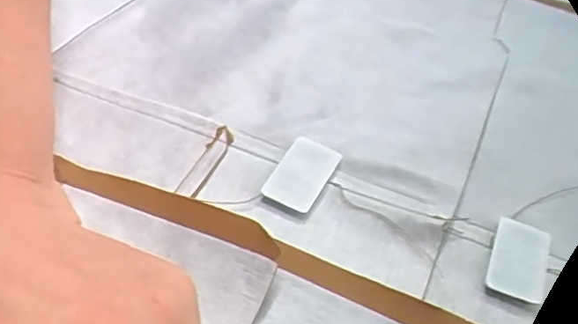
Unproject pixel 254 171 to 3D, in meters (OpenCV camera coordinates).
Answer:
(-0.013, 0.003, 0.232)

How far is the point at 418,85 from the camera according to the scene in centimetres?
28.7

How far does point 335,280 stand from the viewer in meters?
0.20

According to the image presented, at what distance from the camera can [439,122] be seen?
0.26m

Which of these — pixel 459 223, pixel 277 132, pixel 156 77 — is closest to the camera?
pixel 459 223

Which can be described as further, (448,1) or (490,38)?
(448,1)

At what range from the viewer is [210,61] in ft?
0.93

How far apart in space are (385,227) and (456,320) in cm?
4.2

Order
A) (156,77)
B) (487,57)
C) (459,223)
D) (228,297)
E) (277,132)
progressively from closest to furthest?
(228,297) < (459,223) < (277,132) < (156,77) < (487,57)

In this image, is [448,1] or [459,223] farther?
[448,1]

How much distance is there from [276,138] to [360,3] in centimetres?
13.4

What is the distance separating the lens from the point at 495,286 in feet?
0.68

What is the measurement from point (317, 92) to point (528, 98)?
4.06 inches

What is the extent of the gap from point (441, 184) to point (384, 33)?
4.41 inches

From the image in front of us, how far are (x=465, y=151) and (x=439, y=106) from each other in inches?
1.19

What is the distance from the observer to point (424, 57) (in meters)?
0.31

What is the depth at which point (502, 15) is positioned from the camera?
1.143 ft

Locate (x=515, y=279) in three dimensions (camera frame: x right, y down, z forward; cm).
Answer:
(7.6, 3.9, 21.0)

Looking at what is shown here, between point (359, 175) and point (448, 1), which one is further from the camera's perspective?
point (448, 1)

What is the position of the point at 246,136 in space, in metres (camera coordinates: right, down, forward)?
(-0.017, -0.010, 0.242)

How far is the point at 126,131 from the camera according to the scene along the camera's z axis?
9.57 inches

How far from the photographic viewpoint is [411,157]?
24.4cm

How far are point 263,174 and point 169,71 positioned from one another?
78 millimetres
